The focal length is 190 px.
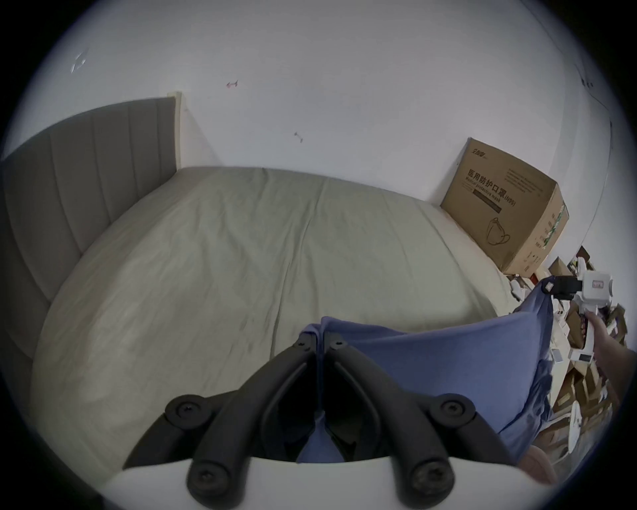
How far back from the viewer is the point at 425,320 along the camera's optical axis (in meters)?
0.315

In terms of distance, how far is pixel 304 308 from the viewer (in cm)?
29.2

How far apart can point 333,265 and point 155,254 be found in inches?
15.03

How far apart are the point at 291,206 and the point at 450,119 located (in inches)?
38.68

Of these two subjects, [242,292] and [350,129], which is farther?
[350,129]

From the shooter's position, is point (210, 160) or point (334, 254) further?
point (210, 160)

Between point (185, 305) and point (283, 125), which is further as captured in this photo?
point (283, 125)

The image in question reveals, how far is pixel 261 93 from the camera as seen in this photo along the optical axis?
576mm

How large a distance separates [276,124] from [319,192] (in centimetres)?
39.0

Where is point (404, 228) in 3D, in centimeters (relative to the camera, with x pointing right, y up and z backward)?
(29.1, 9.2, -59.7)

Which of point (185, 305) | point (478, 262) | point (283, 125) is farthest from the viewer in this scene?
point (283, 125)

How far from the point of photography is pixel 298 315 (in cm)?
28.0

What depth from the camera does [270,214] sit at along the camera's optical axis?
485 mm

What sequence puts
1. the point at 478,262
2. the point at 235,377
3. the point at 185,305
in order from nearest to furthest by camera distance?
the point at 235,377
the point at 185,305
the point at 478,262

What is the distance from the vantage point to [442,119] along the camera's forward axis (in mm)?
671

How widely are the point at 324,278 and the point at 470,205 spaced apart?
3.216 feet

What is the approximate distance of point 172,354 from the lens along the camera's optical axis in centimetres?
18.2

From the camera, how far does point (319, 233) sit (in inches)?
18.12

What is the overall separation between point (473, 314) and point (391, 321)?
10.26 inches

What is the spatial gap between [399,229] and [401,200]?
340 millimetres

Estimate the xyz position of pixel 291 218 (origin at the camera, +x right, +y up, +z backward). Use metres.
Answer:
(-0.072, 0.097, -0.487)

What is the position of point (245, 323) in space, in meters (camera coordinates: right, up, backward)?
(-0.107, -0.098, -0.250)

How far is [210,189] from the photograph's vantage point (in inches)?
21.62
